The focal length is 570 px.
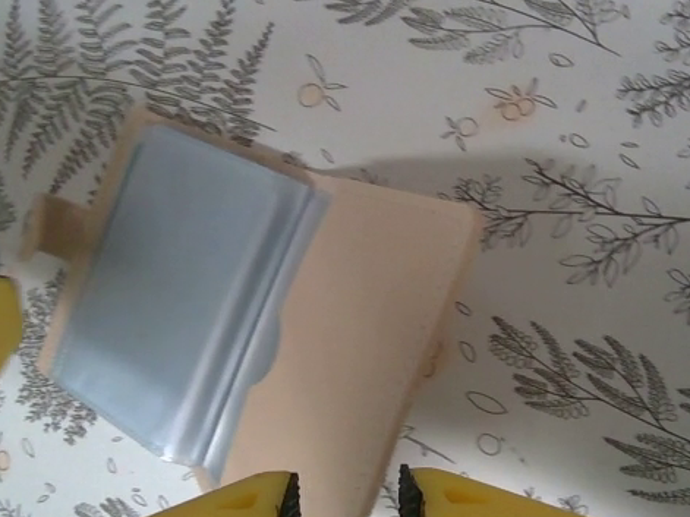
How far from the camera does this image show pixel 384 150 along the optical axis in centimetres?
17.5

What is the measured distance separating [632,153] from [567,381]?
6.3cm

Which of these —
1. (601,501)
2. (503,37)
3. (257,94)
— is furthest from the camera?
(257,94)

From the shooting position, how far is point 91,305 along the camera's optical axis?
197 millimetres

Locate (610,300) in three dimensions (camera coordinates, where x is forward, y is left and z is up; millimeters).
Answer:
(149, -70, -11)

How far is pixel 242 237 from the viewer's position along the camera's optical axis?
0.179 metres

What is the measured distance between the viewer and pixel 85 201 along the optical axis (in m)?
0.214

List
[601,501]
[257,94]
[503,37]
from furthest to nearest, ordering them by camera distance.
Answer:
1. [257,94]
2. [503,37]
3. [601,501]

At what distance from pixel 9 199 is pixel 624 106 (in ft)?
0.731

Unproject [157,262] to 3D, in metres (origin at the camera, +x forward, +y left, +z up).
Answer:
(0.189, 0.062, -0.002)

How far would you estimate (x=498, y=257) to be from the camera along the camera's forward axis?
6.31 inches

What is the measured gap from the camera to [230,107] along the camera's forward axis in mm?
196

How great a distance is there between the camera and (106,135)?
8.42 inches

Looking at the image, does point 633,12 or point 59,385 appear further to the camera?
point 59,385

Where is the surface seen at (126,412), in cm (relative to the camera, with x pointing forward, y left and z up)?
(18.5, 7.2, -5.1)

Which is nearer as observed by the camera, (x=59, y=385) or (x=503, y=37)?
(x=503, y=37)

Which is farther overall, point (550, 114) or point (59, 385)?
point (59, 385)

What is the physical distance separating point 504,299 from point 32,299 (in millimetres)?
175

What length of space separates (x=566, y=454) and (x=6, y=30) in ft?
0.865

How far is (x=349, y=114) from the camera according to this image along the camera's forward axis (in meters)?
0.181

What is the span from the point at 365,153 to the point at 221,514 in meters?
0.126

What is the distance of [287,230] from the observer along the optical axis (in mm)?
175

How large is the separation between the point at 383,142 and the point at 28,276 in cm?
14.8
